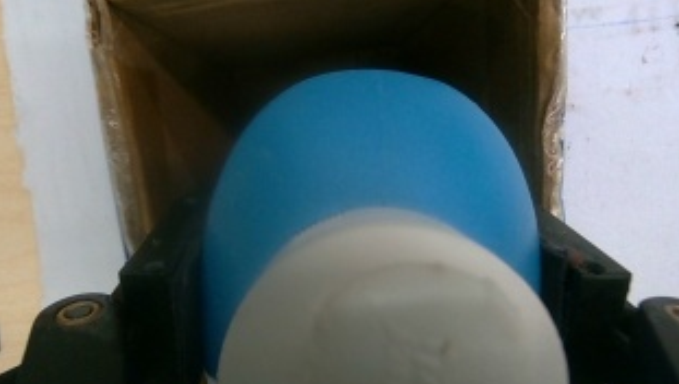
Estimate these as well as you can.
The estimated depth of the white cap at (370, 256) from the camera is 5.9 cm.
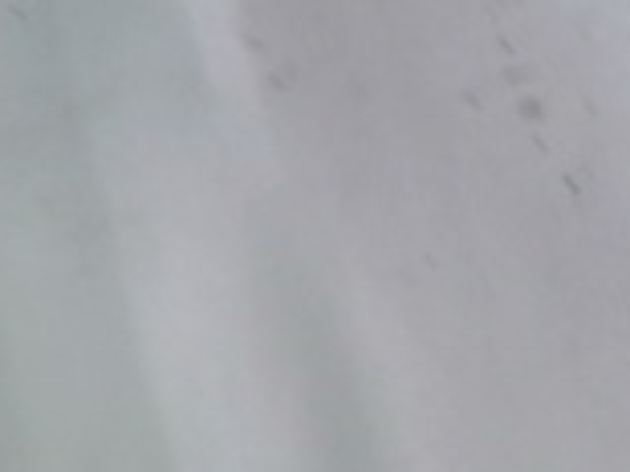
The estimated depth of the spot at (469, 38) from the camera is 25.0 cm.
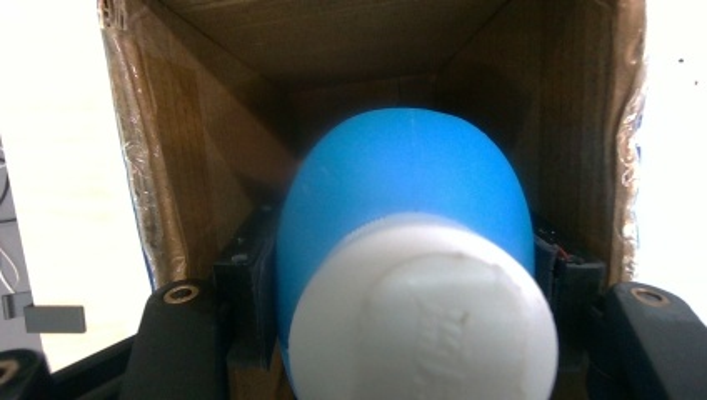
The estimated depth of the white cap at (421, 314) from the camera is 5.5 cm.
